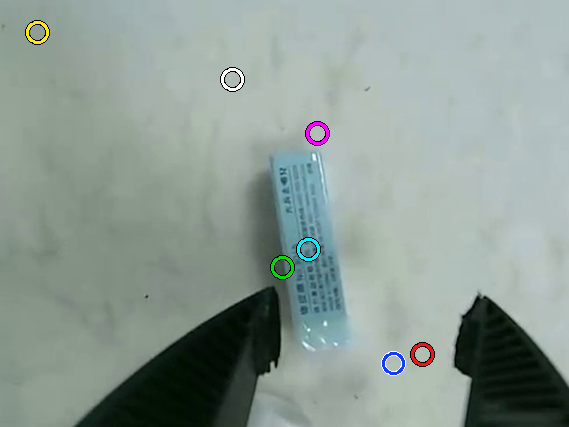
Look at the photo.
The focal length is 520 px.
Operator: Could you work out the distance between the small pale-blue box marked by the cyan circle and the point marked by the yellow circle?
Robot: Around 125 mm
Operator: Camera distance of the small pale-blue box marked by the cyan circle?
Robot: Around 162 mm
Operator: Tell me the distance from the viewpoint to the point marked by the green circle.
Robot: Around 177 mm
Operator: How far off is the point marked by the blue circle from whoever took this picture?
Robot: Around 172 mm
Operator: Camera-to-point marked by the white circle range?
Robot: Around 186 mm
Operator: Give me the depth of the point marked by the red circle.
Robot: Around 171 mm
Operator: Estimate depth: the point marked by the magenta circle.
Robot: Around 182 mm
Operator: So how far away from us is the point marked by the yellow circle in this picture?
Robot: Around 192 mm
